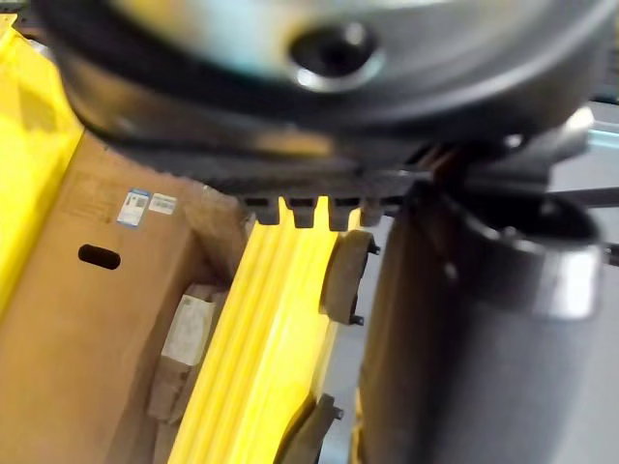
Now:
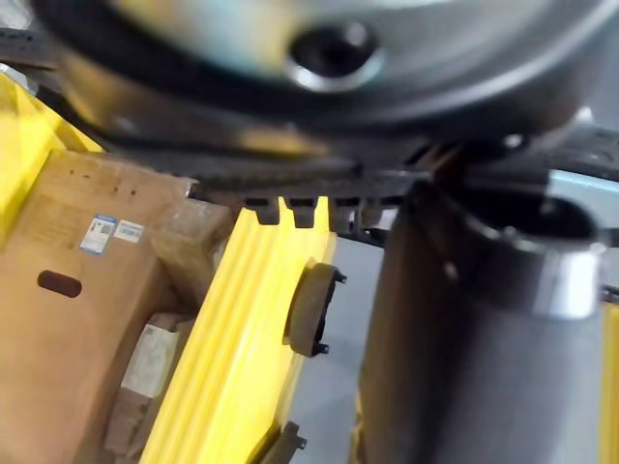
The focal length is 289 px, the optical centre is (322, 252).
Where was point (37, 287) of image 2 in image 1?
[78, 261]
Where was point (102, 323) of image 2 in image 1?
[141, 293]
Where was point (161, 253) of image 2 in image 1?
[194, 224]
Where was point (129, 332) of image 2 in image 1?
[167, 302]
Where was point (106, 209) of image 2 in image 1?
[140, 183]
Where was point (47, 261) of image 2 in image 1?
[87, 235]
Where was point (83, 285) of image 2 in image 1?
[121, 258]
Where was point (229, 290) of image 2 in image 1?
[269, 243]
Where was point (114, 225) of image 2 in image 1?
[148, 199]
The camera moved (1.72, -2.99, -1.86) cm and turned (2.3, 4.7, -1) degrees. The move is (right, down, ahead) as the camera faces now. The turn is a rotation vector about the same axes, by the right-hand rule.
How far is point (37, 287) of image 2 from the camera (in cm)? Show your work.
Same point in image 1: (78, 261)
Lens distortion: small
Without the rotation = (78, 261) rotated by (-2.3, -4.7, 1) degrees = (34, 269)
Disparity in y = 269 − 287 = -18 px
Pixels from centre = 269 − 252 = 17 px
Depth = (focal length × move down − pixels from centre × move ahead) ÷ disparity = (289 × (-2.99) − 17 × (-1.86)) ÷ (-18) = (-864.11 − (-31.62)) ÷ (-18) = -832.49 ÷ (-18) = 46.2 cm
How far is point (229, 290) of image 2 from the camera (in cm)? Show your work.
Same point in image 1: (269, 243)
Lens distortion: small
Without the rotation = (269, 243) rotated by (-2.3, -4.7, 1) degrees = (244, 253)
Disparity in y = 253 − 290 = -37 px
Pixels from centre = 253 − 252 = 1 px
Depth = (focal length × move down − pixels from centre × move ahead) ÷ disparity = (289 × (-2.99) − 1 × (-1.86)) ÷ (-37) = (-864.11 − (-1.86)) ÷ (-37) = -862.25 ÷ (-37) = 23.3 cm
